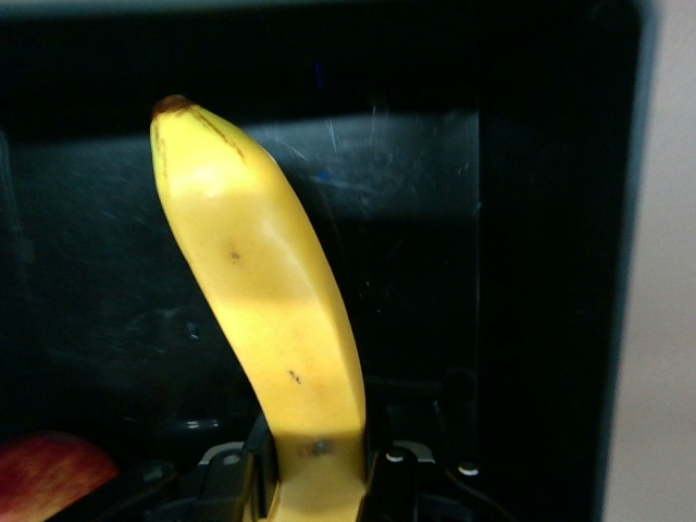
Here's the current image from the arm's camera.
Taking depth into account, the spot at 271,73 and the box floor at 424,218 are 9 cm apart.
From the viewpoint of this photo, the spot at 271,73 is 16 cm away.
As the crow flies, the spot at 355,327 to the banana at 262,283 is 11 cm.
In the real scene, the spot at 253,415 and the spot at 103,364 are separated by 8 cm, point to point.
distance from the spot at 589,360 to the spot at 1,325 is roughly 27 cm
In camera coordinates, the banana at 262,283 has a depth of 12 cm.
